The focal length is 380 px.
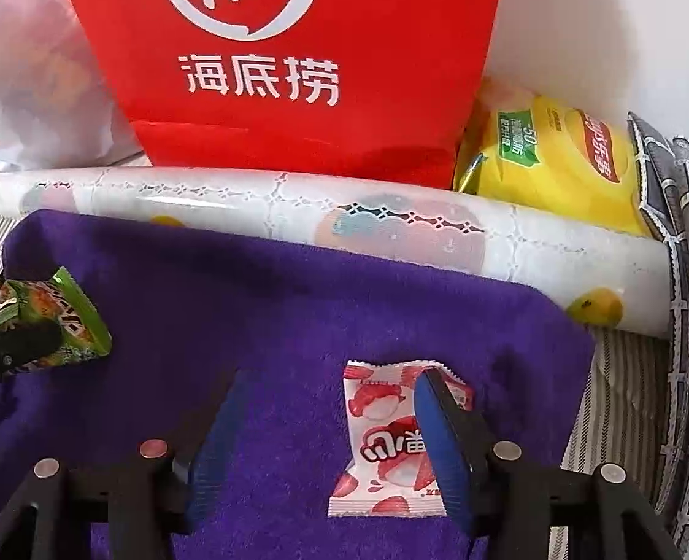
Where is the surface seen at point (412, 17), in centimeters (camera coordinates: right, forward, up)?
(2.9, 12.5, 10.6)

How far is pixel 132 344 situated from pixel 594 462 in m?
0.271

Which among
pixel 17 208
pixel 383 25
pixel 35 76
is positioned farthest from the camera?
pixel 17 208

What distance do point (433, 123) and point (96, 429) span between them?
24.2 cm

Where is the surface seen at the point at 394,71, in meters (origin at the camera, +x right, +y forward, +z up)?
(0.023, 0.152, 0.094)

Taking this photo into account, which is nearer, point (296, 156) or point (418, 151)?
point (418, 151)

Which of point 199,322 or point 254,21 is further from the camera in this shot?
point 199,322

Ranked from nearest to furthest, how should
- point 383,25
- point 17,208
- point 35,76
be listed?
1. point 383,25
2. point 35,76
3. point 17,208

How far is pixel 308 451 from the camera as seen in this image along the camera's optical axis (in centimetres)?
16.4

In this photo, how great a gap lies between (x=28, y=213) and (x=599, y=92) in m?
0.450

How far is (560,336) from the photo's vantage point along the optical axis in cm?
16.3

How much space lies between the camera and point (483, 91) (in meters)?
0.226

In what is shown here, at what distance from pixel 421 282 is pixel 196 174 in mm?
135

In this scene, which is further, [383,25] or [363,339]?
[363,339]

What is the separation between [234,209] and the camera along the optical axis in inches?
7.38

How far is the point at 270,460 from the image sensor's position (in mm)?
162

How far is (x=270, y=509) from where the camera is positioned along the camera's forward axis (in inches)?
5.91

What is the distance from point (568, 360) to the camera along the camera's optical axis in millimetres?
160

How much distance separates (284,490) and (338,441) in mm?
35

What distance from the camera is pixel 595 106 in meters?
0.229

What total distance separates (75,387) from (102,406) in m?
0.024

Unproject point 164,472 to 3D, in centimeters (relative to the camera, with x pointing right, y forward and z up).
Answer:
(-3.8, 6.7, -4.1)

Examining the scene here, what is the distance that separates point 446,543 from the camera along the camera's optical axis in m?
0.137
